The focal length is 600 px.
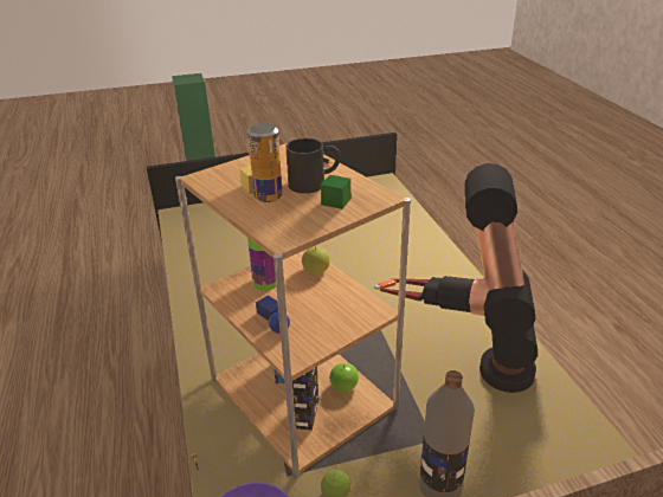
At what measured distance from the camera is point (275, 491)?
1179mm

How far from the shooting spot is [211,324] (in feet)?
5.46

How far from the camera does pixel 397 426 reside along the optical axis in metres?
1.36

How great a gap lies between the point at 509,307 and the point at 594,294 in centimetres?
173.6

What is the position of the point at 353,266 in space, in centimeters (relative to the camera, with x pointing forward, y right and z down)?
(187.5, 7.0, 5.7)

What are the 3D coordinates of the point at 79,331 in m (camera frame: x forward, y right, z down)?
(2.578, -1.060, 0.352)

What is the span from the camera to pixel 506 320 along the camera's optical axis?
1.21 meters

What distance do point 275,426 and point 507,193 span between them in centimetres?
71.6

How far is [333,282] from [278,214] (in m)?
0.33

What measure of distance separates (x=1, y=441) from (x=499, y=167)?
1.92 m

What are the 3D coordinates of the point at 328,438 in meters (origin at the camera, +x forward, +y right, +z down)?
(1.323, -0.005, 0.415)

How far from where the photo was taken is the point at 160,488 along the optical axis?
6.393 ft

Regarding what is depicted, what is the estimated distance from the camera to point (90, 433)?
7.004 ft

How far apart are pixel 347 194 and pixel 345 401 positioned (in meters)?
0.56

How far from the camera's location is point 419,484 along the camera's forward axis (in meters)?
1.23

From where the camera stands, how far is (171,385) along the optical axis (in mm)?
2313

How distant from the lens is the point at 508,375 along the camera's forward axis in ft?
4.70
